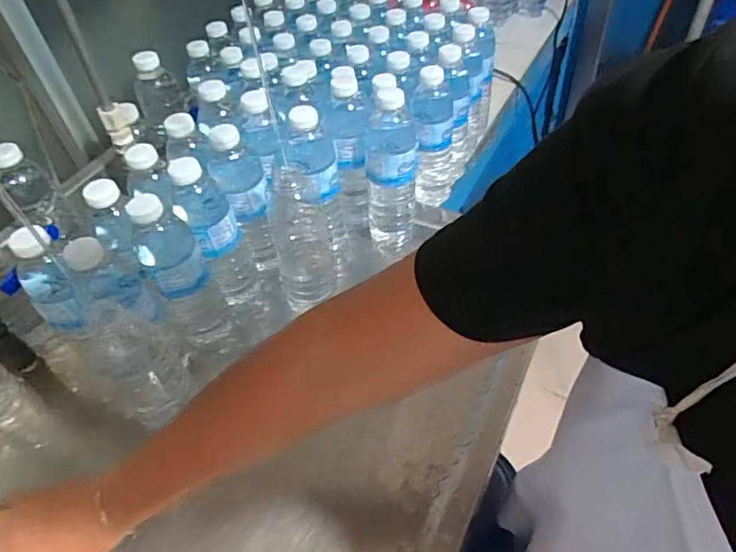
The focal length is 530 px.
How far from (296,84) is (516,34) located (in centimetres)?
79.3

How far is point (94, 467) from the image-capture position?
2.251 feet

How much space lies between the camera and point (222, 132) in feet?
1.825

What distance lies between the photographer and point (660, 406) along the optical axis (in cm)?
23.6

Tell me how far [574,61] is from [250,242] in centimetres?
106.1

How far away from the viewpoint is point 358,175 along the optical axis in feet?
2.243

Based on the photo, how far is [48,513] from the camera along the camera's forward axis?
1.417 feet

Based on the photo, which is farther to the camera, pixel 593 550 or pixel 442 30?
pixel 442 30

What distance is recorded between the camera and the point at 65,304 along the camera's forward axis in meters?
0.514

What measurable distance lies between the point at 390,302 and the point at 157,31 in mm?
746

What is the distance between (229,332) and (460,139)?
0.450 m

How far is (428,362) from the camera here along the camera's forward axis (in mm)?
340

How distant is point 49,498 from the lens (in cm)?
44.5

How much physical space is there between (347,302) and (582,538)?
202 mm

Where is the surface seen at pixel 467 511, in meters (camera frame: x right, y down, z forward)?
(0.091, 0.216, 0.476)

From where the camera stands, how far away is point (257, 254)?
664 millimetres

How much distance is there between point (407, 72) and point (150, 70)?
1.111 ft

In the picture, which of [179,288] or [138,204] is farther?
[179,288]

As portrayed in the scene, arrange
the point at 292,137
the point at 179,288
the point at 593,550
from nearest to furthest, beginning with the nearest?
the point at 593,550
the point at 179,288
the point at 292,137

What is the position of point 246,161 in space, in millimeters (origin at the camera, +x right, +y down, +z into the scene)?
(-138, -130, 604)

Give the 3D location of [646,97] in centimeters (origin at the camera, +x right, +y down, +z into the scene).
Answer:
(12.0, -7.7, 22.8)

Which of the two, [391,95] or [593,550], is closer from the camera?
[593,550]

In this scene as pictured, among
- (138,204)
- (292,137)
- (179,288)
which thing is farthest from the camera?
(292,137)
